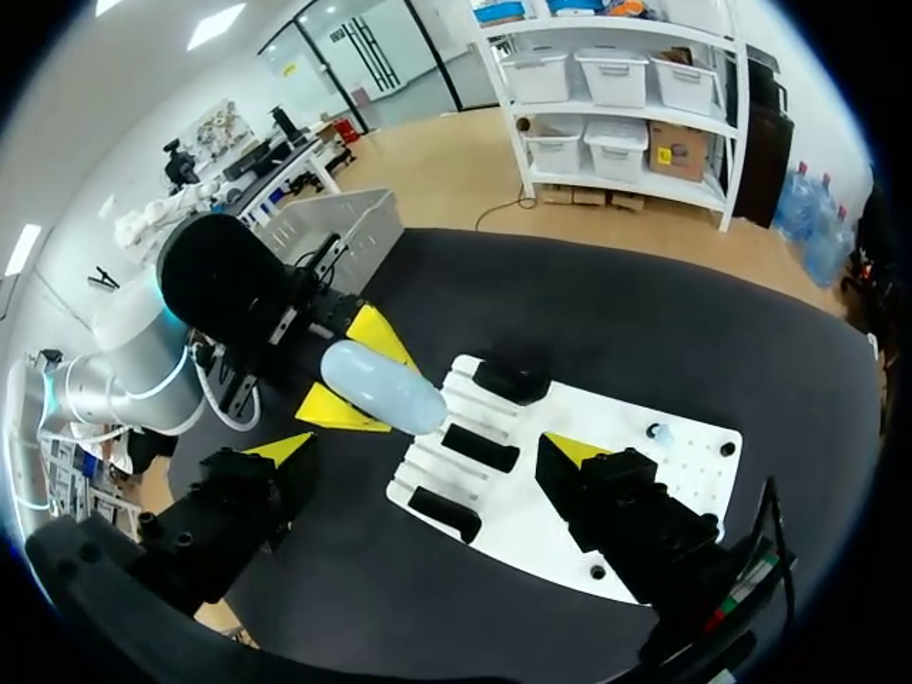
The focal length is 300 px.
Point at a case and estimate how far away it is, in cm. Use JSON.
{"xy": [382, 388], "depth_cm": 10.5}
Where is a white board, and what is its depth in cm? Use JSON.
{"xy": [516, 520], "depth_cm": 19.7}
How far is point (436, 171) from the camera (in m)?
2.133
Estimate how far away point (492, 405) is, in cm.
25.8
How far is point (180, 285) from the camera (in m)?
0.118
